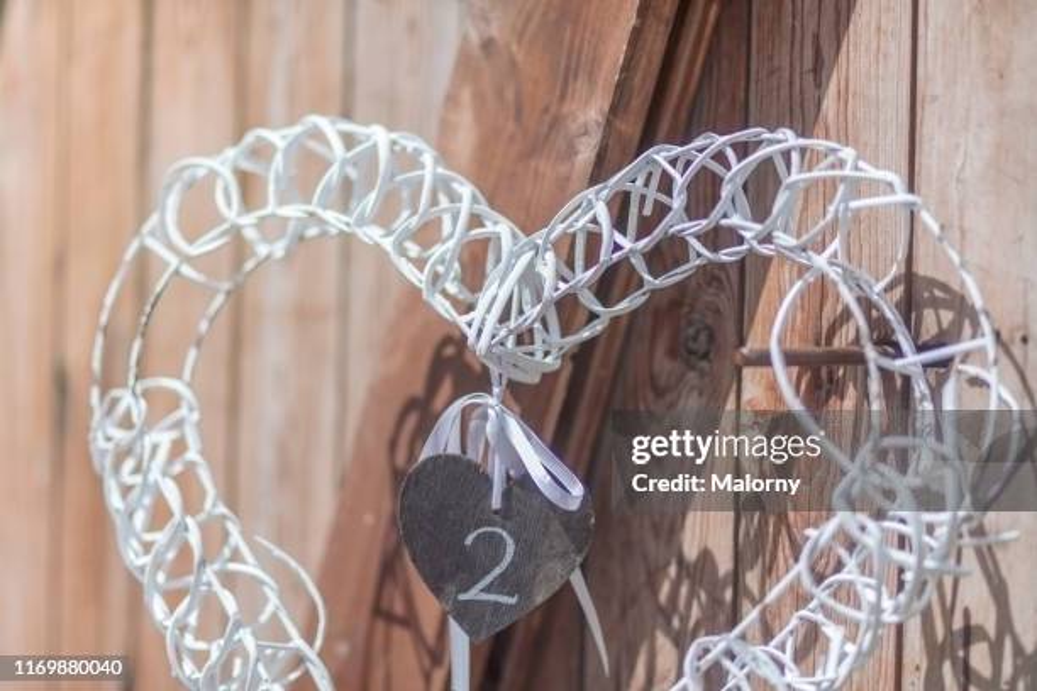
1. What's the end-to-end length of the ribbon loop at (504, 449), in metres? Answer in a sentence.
It's about 0.066 m long.
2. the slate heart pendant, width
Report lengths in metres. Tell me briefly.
0.075 m wide.
